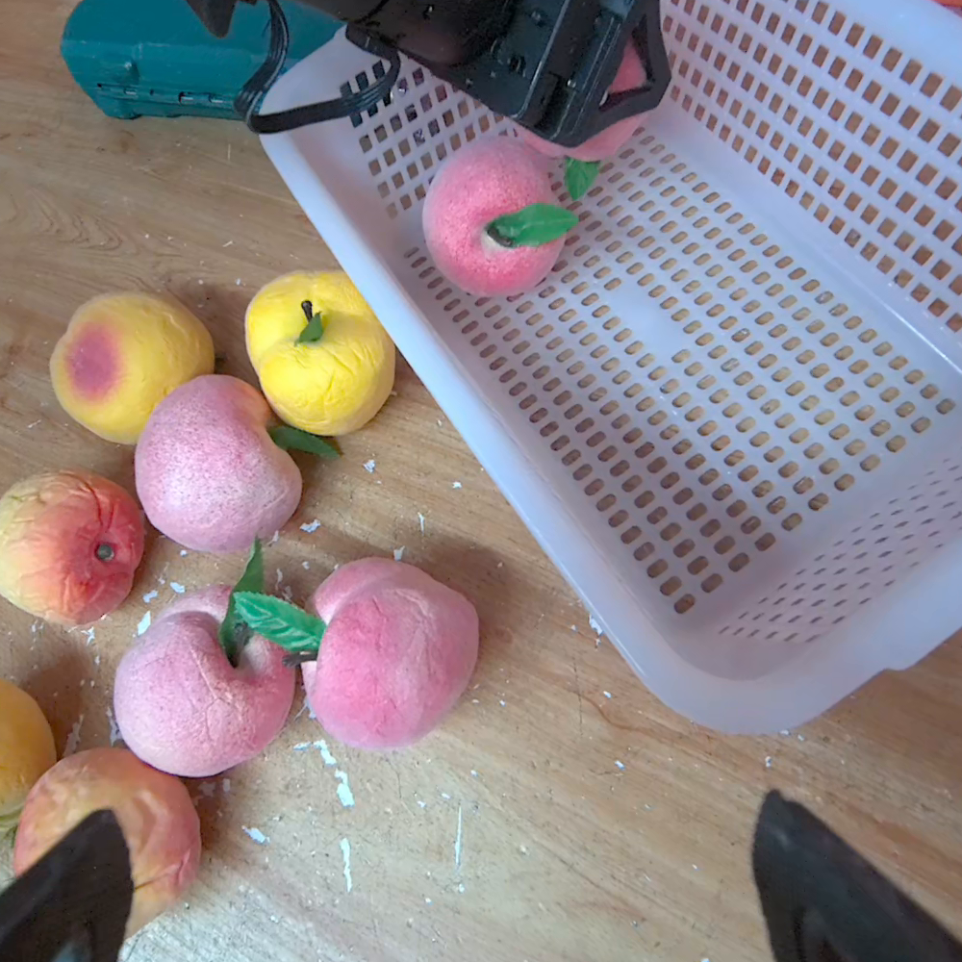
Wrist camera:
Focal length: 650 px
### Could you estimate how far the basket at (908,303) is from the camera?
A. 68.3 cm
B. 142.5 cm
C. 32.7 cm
C.

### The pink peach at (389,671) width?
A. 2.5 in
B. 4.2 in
A.

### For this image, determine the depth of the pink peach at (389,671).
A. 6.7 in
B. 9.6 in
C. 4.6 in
B.

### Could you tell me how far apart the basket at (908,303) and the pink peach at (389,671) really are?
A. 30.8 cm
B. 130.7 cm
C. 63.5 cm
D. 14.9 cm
A.

